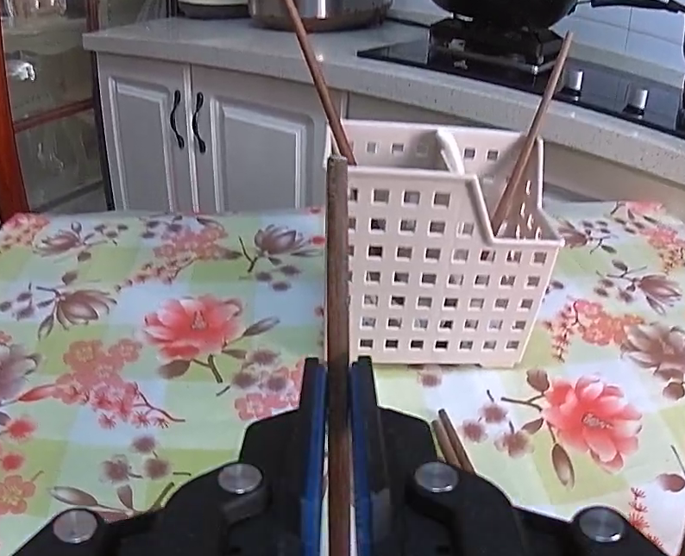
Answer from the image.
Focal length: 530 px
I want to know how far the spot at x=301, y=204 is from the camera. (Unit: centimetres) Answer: 98.2
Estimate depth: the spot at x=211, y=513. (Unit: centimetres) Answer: 7.0
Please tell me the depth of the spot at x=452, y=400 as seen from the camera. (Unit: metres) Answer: 0.343
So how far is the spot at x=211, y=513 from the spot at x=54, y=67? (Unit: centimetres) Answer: 152.8
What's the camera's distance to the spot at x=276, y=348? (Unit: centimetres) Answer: 37.8
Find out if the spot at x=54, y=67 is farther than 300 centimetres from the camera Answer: nope
